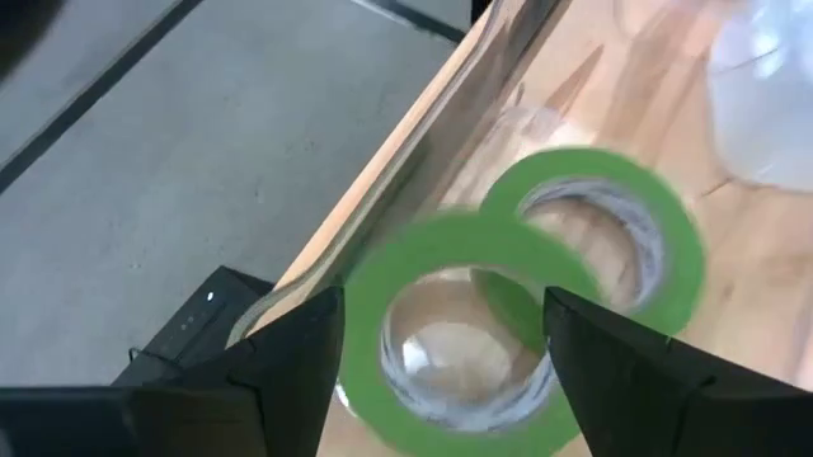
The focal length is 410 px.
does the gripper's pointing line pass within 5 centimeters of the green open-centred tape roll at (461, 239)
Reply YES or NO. YES
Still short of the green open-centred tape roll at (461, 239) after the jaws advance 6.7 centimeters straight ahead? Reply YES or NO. YES
